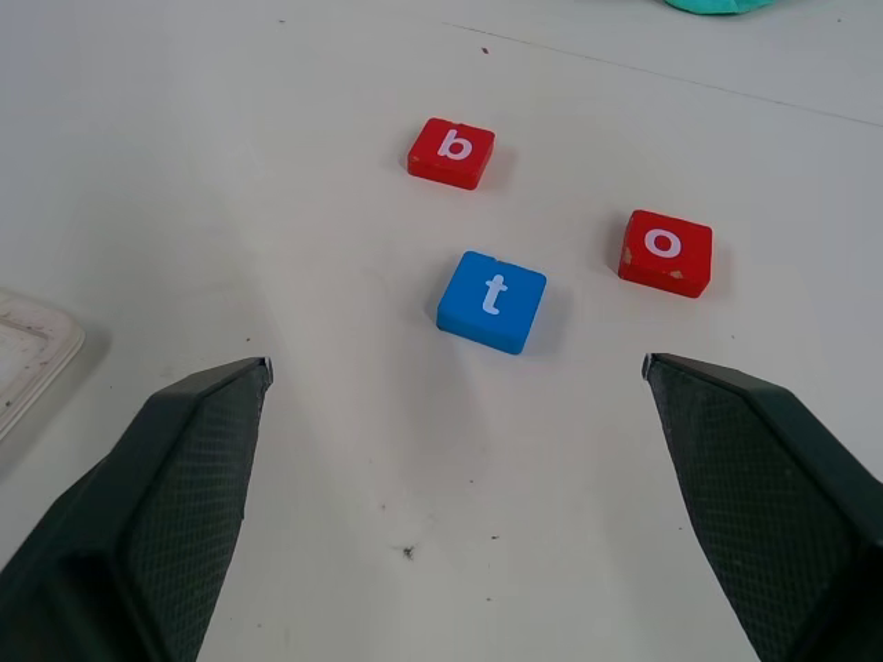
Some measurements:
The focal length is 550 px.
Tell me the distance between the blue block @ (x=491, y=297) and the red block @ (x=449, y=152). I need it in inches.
Roughly 3.0 in.
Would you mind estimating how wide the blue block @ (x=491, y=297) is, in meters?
My estimate is 0.030 m.
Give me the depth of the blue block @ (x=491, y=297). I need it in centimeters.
18.3 cm or so.
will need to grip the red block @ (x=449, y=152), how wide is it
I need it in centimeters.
I'd estimate 3.2 cm.
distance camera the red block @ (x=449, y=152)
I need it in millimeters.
Looks like 224 mm.
